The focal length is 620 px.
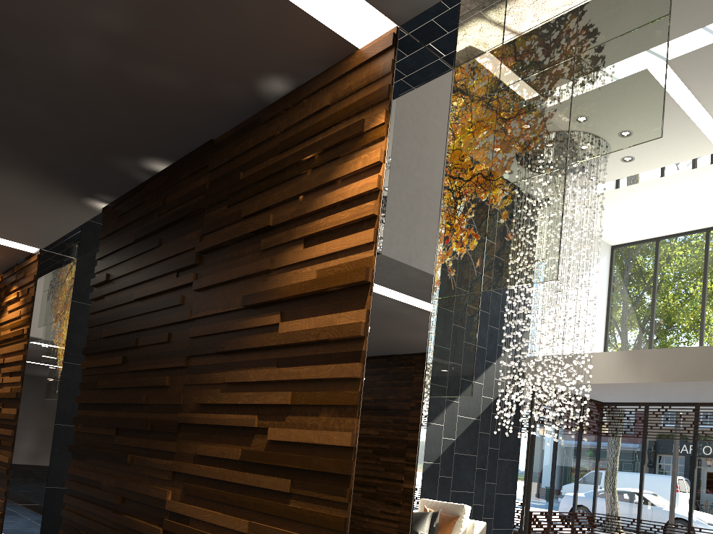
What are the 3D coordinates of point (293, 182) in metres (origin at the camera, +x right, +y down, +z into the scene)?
(-0.26, -0.33, 2.70)

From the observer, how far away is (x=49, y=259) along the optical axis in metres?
5.64

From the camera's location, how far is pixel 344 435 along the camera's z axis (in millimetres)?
2023

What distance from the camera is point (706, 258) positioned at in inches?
445

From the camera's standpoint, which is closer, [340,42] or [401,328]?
[401,328]

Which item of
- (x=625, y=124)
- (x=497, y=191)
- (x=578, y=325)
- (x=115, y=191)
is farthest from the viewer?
(x=578, y=325)

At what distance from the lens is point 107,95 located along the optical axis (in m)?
3.09

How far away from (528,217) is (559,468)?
8.68m

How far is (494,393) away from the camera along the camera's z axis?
9.64 m

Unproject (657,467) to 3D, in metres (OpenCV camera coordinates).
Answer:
(5.41, 3.52, 10.67)

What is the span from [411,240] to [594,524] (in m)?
10.9

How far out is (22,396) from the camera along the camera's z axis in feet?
17.2

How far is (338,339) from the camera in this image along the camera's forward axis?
2.21m

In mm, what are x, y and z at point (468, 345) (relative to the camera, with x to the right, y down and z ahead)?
(601, 413, 3347)

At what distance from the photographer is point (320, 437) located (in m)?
2.11

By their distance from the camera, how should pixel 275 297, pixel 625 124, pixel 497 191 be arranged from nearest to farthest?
pixel 275 297
pixel 625 124
pixel 497 191

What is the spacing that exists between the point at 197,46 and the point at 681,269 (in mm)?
11079

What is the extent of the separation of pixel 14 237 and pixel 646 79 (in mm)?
4758

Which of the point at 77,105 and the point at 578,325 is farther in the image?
the point at 578,325

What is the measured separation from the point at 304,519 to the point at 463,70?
2.88m

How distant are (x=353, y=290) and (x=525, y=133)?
1.72 m

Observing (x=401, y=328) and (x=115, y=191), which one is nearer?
(x=401, y=328)

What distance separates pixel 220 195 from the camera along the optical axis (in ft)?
10.3
